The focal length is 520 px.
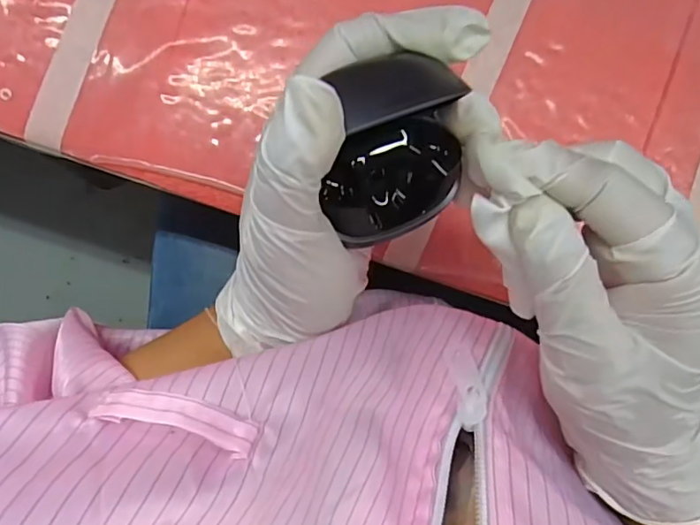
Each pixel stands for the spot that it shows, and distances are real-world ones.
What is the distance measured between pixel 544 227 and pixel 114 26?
24.9 cm

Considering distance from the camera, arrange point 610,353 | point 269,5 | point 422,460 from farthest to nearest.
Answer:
point 269,5
point 422,460
point 610,353

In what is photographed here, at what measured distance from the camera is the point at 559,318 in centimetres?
16.2

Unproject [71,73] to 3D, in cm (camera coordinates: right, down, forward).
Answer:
(-14.9, -10.1, 28.1)

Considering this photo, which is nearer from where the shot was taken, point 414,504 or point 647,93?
point 414,504

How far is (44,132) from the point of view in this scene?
0.283m

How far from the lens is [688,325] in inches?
6.28

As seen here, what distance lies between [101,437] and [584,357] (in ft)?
0.466

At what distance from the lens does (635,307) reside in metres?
0.164

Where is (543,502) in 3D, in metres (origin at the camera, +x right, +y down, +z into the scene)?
(0.060, 0.075, 0.163)

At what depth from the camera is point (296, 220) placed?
0.154 metres

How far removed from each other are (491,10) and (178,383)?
254mm

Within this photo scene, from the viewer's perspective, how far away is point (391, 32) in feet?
0.557

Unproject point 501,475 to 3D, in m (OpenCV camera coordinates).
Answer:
(0.050, 0.070, 0.172)

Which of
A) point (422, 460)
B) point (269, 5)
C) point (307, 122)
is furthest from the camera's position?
point (269, 5)

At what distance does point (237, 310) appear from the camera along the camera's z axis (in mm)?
203

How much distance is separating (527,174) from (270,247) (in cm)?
8.3

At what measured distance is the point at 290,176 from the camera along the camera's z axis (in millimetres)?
144

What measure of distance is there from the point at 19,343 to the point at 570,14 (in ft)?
1.053

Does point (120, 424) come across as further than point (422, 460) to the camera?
No

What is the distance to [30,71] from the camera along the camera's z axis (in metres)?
0.280

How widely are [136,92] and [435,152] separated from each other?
18.0 centimetres

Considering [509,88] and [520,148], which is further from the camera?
[509,88]
